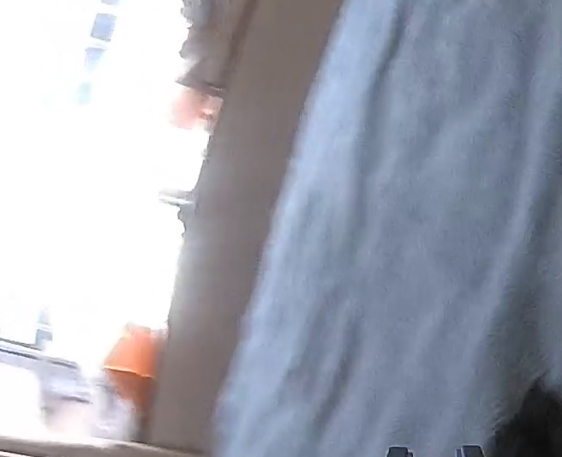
At what distance from the camera does the point at x=206, y=307 appear? (Unit: m) Roughly is fine.
1.8 m

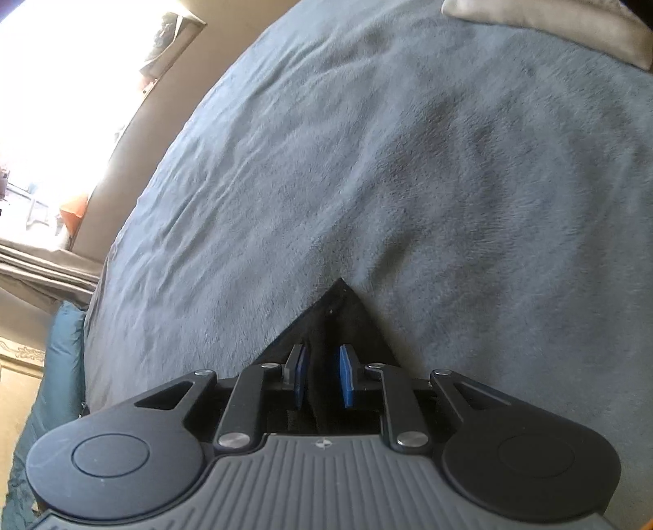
At what distance from the camera does the point at x=272, y=38 appear? (Unit: m) Roughly is fine.
0.5 m

